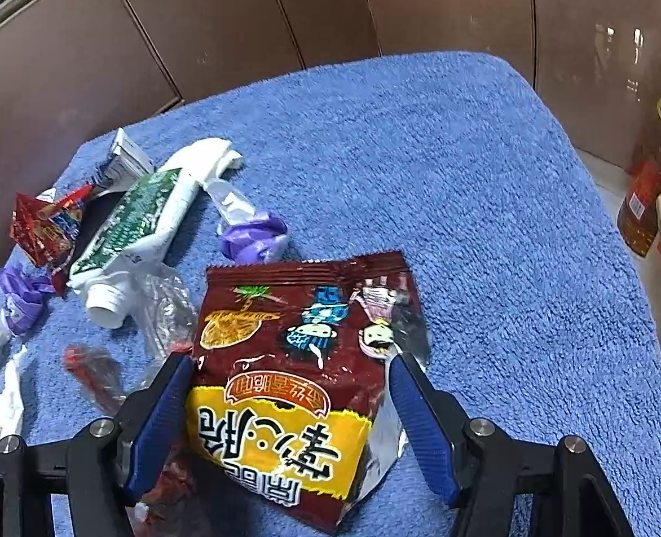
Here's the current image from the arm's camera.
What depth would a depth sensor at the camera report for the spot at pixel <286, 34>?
It's roughly 62.1 centimetres from the lens.

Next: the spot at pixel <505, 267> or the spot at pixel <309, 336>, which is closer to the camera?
The spot at pixel <309, 336> is closest.

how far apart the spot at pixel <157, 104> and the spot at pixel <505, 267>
It comes to 57.9 centimetres.

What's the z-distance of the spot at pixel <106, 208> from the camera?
The camera is 27.1 centimetres from the spot at pixel <106, 208>.

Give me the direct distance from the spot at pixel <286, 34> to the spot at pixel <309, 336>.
Looks like 73.3 centimetres.

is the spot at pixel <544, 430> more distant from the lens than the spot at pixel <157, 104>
No

